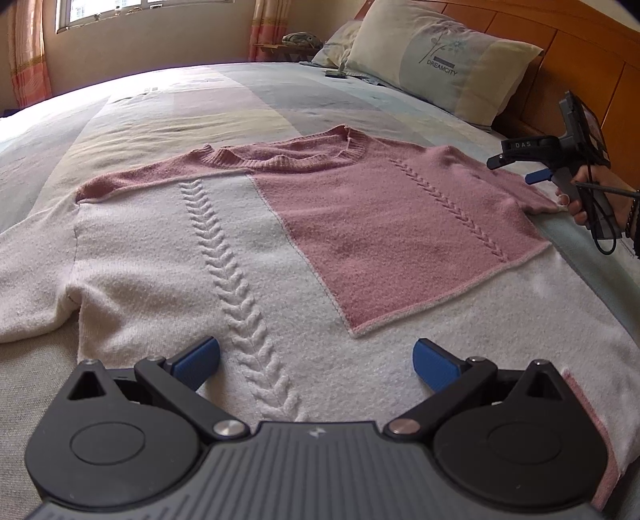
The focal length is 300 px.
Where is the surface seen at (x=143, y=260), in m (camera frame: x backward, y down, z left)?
(-0.176, -0.007, 0.116)

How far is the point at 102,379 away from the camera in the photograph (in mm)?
69

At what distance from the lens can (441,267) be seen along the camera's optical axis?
0.702ft

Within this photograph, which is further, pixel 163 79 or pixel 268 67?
pixel 268 67

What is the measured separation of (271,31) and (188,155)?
2148 millimetres

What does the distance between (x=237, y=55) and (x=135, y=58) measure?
80.0 cm

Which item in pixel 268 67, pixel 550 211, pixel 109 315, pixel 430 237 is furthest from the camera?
pixel 268 67

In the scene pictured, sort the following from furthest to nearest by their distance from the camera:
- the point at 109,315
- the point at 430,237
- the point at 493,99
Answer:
the point at 493,99, the point at 430,237, the point at 109,315

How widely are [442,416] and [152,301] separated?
15.7 cm

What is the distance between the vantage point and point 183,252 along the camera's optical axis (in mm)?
189

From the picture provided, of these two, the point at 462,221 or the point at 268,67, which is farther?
the point at 268,67

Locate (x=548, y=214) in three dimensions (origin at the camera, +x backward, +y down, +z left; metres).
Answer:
(-0.348, -0.084, -0.352)

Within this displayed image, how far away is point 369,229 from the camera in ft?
0.77

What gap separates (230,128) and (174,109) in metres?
0.16

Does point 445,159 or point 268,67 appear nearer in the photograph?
point 445,159

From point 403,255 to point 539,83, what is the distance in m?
0.88

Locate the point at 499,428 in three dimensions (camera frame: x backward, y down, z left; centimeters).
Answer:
(-5.1, 3.6, -4.1)

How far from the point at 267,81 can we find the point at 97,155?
0.54 m

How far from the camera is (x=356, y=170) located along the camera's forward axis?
31.2cm

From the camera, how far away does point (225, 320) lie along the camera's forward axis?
0.16 metres

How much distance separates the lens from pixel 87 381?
0.07 metres

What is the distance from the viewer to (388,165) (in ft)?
1.09

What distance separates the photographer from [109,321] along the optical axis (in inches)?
5.32
